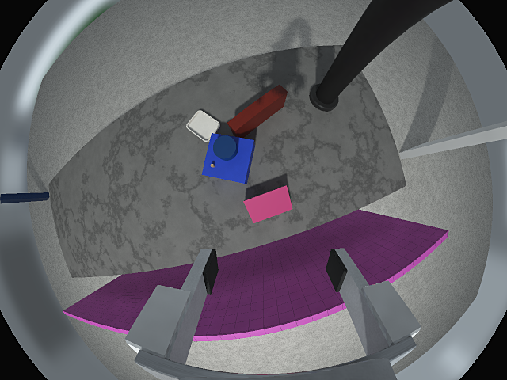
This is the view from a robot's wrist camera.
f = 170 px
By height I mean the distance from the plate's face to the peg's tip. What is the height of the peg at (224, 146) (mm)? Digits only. 30
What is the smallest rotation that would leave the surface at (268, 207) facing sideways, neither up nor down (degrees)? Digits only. 58
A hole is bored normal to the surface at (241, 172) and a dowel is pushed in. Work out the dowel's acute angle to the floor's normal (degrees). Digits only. 0
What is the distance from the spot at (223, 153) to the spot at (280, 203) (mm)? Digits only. 189
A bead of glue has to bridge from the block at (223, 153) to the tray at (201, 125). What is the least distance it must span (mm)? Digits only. 16
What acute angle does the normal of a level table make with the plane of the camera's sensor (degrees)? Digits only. 87
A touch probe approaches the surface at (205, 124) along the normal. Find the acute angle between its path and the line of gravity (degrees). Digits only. 0
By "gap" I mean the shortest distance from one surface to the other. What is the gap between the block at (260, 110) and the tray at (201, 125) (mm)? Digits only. 40
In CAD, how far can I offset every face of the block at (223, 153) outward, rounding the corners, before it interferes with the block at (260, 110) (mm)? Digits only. 7
